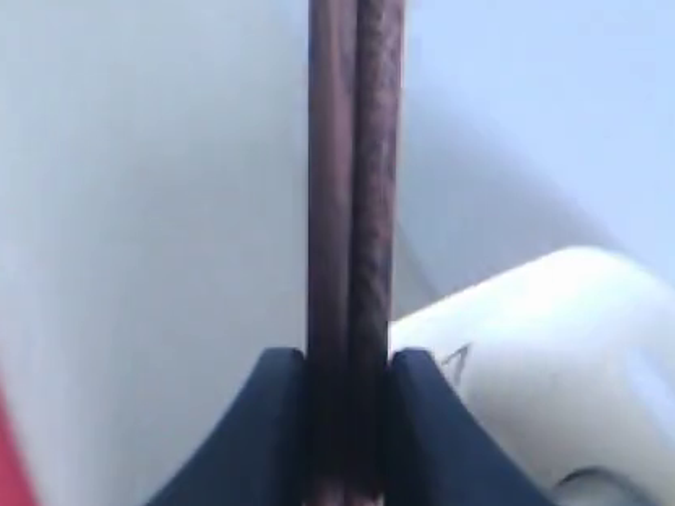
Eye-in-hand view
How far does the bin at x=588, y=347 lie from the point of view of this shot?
~39.6 cm

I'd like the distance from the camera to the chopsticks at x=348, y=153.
~10.0 cm

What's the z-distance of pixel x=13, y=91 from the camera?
~46.3 cm

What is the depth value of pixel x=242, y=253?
~46.7 cm

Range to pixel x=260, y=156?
~51.0 cm

